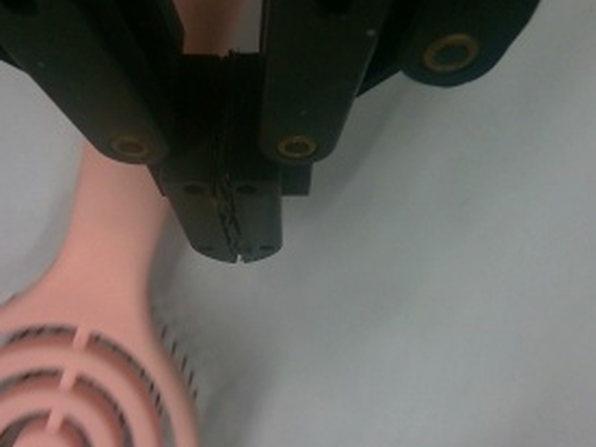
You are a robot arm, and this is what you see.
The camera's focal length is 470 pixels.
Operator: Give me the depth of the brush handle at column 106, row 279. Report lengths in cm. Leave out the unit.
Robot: 10.4
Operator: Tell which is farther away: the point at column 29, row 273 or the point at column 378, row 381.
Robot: point at column 378, row 381
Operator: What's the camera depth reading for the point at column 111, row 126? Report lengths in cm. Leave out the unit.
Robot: 6.8
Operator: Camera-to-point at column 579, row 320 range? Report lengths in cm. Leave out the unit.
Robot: 15.8
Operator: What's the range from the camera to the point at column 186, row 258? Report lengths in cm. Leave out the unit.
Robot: 13.2
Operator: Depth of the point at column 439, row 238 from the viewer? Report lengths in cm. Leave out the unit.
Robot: 14.4
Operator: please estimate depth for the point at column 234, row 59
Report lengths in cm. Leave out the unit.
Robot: 8.0
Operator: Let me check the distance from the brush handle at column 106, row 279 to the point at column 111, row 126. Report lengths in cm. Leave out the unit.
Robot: 4.8
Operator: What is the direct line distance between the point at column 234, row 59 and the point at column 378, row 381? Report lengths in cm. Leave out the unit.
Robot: 11.1
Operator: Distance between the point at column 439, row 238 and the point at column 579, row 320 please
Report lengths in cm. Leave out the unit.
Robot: 6.0
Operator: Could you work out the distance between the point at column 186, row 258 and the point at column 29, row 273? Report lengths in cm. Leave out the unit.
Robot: 4.3
